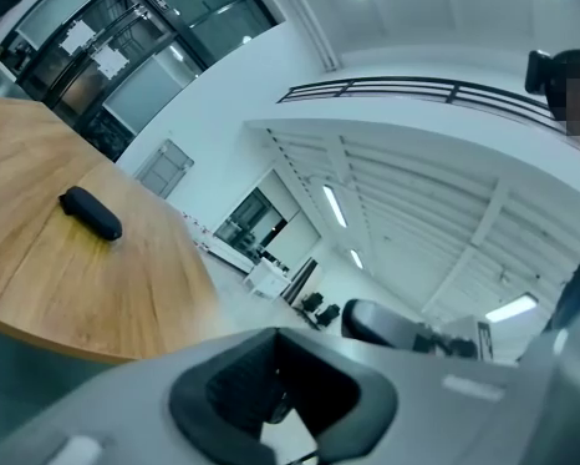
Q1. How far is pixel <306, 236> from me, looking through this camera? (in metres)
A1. 5.42 m

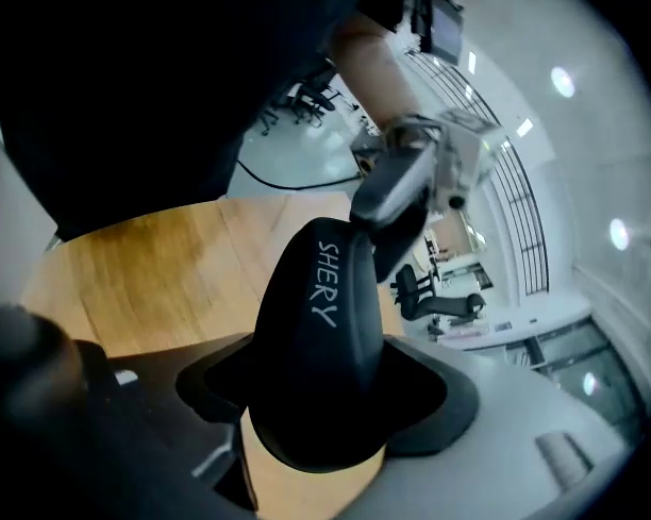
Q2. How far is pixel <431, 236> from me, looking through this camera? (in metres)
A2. 4.45 m

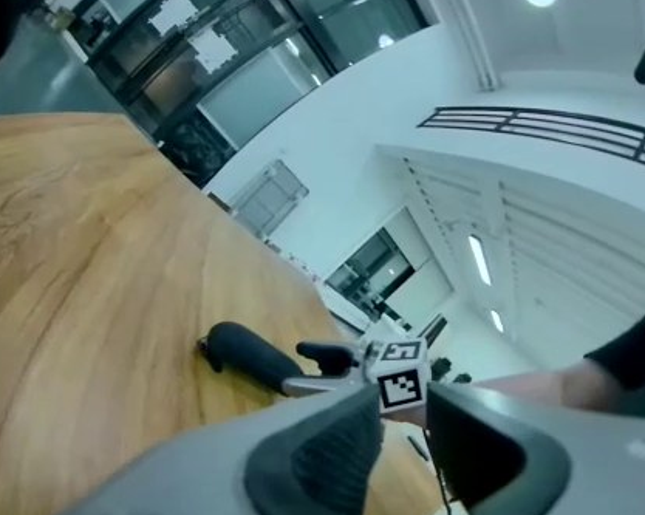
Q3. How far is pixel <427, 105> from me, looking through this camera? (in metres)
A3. 2.91 m

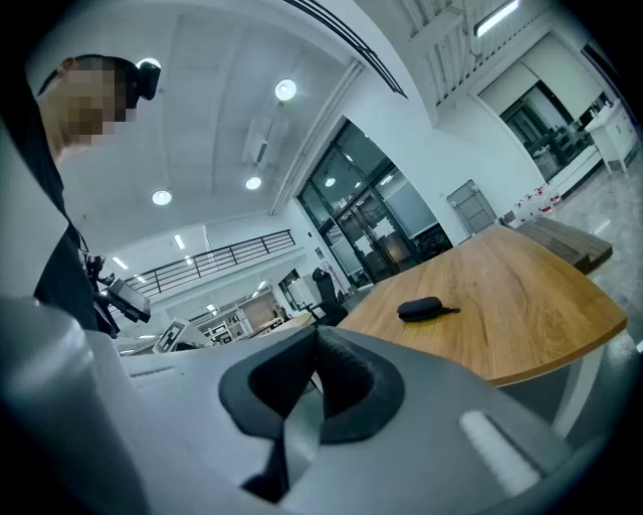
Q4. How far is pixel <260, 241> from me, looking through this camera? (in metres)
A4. 4.87 m

